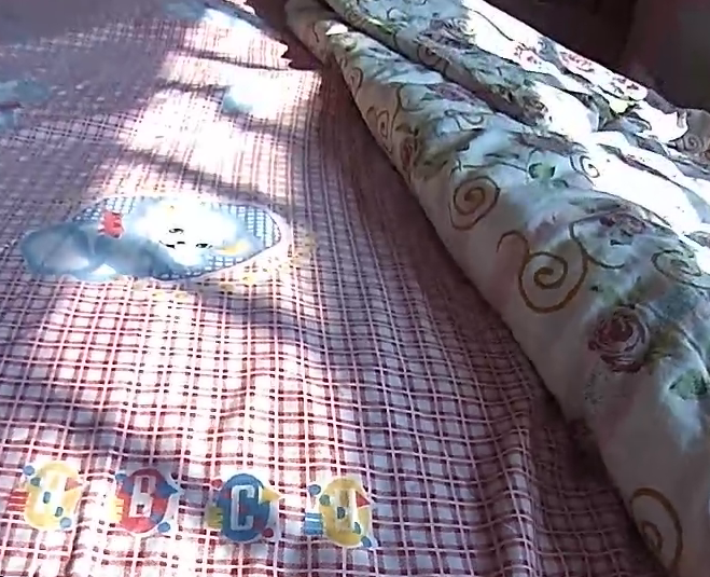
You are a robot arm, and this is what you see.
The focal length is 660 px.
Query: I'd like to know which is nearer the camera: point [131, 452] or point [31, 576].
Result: Point [31, 576]
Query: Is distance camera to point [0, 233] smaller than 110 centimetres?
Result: Yes
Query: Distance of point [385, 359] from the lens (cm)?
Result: Approx. 40.7 centimetres
